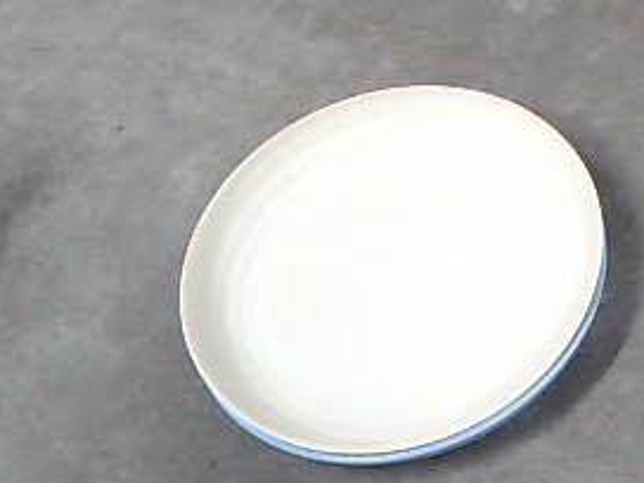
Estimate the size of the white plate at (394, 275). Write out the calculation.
Real size ~ 20.1 cm
Opposite edges: (199, 371), (589, 177)
Size in the image = sqrt((589 - 199)**2 + (371 - 177)**2) = 436 px
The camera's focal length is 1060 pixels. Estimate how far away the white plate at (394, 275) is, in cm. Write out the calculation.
Depth = focal length * real size / size in the image = 1060 * 20.1 / 436 = 48.9 cm
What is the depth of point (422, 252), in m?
0.518
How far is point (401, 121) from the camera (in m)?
0.559
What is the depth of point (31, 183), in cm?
64.1
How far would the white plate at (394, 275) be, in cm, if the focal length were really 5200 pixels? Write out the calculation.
Depth = focal length * real size / size in the image = 5200 * 20.1 / 436 = 239.7 cm
